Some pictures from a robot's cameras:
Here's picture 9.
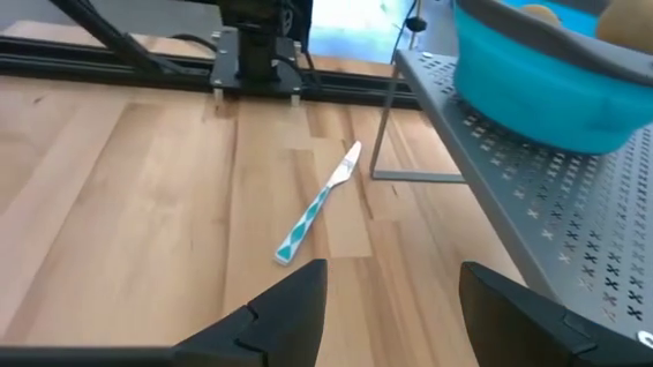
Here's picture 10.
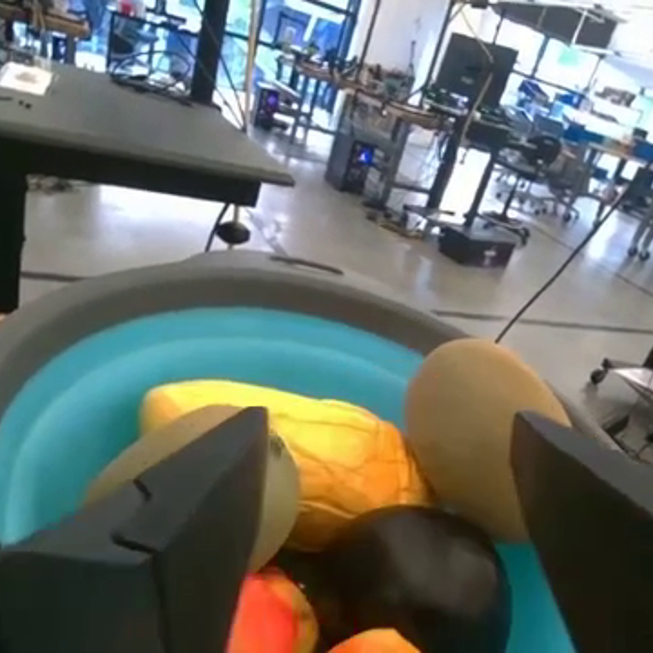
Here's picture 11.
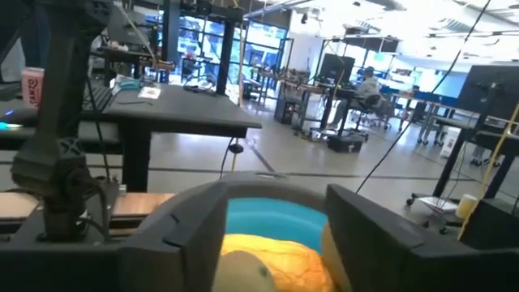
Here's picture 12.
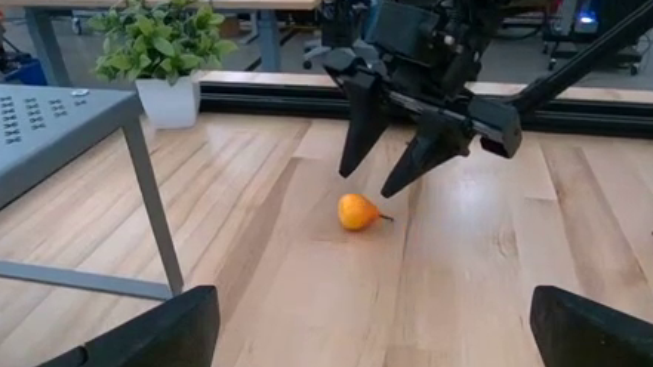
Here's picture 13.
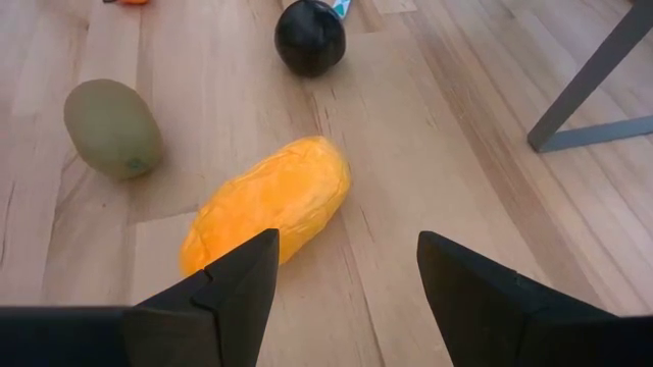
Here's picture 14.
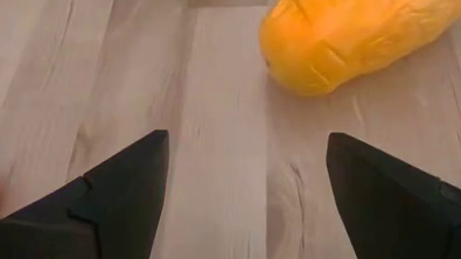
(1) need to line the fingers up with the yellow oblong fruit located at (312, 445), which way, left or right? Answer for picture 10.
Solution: Left
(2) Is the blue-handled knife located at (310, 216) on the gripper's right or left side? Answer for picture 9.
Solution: Left
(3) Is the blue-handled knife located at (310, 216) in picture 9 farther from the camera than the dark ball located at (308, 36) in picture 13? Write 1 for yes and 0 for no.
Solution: 1
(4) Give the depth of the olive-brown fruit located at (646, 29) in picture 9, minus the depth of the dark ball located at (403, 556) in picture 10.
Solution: 9.2 centimetres
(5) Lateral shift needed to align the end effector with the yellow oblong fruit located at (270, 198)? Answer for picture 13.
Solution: Left by 3.8 centimetres
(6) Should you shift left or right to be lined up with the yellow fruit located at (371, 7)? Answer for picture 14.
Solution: Right
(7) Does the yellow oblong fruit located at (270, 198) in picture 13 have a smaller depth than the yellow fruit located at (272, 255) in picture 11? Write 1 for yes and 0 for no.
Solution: 1
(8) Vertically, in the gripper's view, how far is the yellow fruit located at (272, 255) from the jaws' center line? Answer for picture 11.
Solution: Down by 9.2 centimetres
